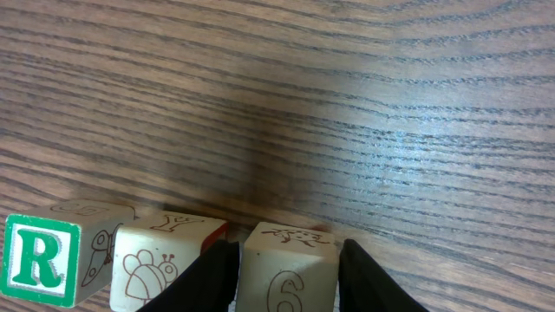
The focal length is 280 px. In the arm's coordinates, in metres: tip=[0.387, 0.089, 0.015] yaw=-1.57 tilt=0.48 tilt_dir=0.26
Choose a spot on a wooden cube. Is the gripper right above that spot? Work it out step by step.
Wooden cube: at (290, 263)
Spot straight below the gripper: (275, 256)
Gap right in the picture ≈ 0.006 m
Gap up in the picture ≈ 0.001 m
Picture right, in the arm's axes = (cos(yaw), sin(yaw)) = (cos(-1.57), sin(-1.57)) = (0.001, -1.000)
Picture up, in the arm's axes = (-sin(yaw), cos(yaw)) = (1.000, 0.001)
Move = gap right × picture right + gap up × picture up = 0.006 × (0.001, -1.000) + 0.001 × (1.000, 0.001) = (0.001, -0.006) m
New position = tip + move = (0.387, 0.089) + (0.001, -0.006) = (0.388, 0.083) m
Length of the move = √(0.001² + (-0.006)²) = 0.006 m
Lined up (within 0.02 m)? 0.006 < 0.02, so yes
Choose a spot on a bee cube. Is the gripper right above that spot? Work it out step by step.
Bee cube: at (162, 242)
Spot straight below the gripper: (275, 256)
Gap right in the picture ≈ -0.036 m
Gap up in the picture ≈ 0.005 m
Picture right, in the arm's axes = (cos(yaw), sin(yaw)) = (cos(-1.57), sin(-1.57)) = (0.001, -1.000)
Picture up, in the arm's axes = (-sin(yaw), cos(yaw)) = (1.000, 0.001)
Move = gap right × picture right + gap up × picture up = -0.036 × (0.001, -1.000) + 0.005 × (1.000, 0.001) = (0.005, 0.036) m
New position = tip + move = (0.387, 0.089) + (0.005, 0.036) = (0.392, 0.125) m
Length of the move = √(0.005² + 0.036²) = 0.036 m
Lined up (within 0.02 m)? 0.036 ≥ 0.02, so no
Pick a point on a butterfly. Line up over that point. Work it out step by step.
Butterfly: at (102, 243)
Spot straight below the gripper: (275, 256)
Gap right in the picture ≈ -0.067 m
Gap up in the picture ≈ 0.000 m
Picture right, in the arm's axes = (cos(yaw), sin(yaw)) = (cos(-1.57), sin(-1.57)) = (0.001, -1.000)
Picture up, in the arm's axes = (-sin(yaw), cos(yaw)) = (1.000, 0.001)
Move = gap right × picture right + gap up × picture up = -0.067 × (0.001, -1.000) + 0.000 × (1.000, 0.001) = (0.000, 0.067) m
New position = tip + move = (0.387, 0.089) + (0.000, 0.067) = (0.387, 0.156) m
Length of the move = √(0.000² + 0.067²) = 0.067 m
Already lined up (within 0.02 m)? 0.067 ≥ 0.02, so no
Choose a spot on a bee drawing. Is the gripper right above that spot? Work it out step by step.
Bee drawing: at (151, 277)
Spot straight below the gripper: (275, 256)
Gap right in the picture ≈ -0.040 m
Gap up in the picture ≈ -0.007 m
Picture right, in the arm's axes = (cos(yaw), sin(yaw)) = (cos(-1.57), sin(-1.57)) = (0.001, -1.000)
Picture up, in the arm's axes = (-sin(yaw), cos(yaw)) = (1.000, 0.001)
Move = gap right × picture right + gap up × picture up = -0.040 × (0.001, -1.000) + (-0.007) × (1.000, 0.001) = (-0.007, 0.040) m
New position = tip + move = (0.387, 0.089) + (-0.007, 0.040) = (0.380, 0.129) m
Length of the move = √((-0.007)² + 0.040²) = 0.041 m
Lined up (within 0.02 m)? 0.041 ≥ 0.02, so no
